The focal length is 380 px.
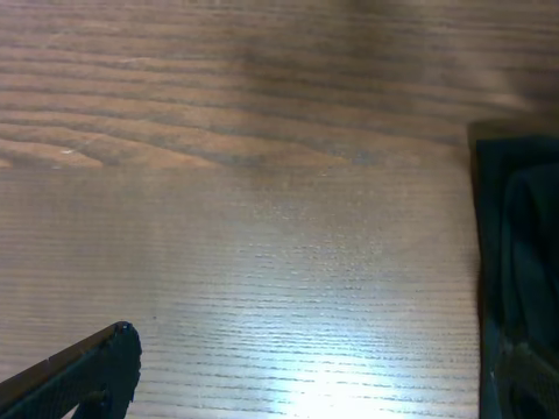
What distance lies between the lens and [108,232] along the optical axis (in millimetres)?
256

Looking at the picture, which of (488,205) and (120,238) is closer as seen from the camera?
(488,205)

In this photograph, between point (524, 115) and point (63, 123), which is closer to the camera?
point (524, 115)

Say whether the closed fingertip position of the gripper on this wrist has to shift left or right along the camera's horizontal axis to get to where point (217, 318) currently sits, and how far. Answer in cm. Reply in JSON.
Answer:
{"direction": "left", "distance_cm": 4.7}

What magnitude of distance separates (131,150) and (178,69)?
0.061 meters

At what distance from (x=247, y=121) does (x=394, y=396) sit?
20.2 centimetres

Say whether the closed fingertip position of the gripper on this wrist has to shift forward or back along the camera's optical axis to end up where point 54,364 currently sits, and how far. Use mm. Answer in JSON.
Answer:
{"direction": "back", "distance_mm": 20}

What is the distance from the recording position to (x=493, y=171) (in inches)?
9.18

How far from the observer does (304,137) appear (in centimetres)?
24.4

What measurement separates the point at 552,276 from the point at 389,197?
4.63 inches

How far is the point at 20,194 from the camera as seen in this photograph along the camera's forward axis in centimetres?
26.1

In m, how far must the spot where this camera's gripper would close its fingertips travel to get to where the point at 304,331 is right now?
0.156

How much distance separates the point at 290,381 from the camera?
0.245 meters

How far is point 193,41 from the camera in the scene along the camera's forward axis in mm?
251

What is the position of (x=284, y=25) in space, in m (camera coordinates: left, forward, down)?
(-0.004, 0.246, -0.120)

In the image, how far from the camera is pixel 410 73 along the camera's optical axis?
0.238m

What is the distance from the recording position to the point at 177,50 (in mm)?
252

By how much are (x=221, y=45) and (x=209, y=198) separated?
0.100 metres

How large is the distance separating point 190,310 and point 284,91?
6.09 inches

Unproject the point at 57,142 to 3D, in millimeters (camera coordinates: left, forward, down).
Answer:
(144, 259, -44)

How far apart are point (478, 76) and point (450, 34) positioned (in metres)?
0.033

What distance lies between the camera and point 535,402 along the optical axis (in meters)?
0.075

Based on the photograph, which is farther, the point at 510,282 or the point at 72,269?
the point at 72,269

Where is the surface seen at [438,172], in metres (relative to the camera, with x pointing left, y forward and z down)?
(-0.103, 0.237, -0.024)

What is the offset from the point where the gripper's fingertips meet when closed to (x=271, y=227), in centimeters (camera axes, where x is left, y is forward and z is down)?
(1.2, 15.1, -2.2)
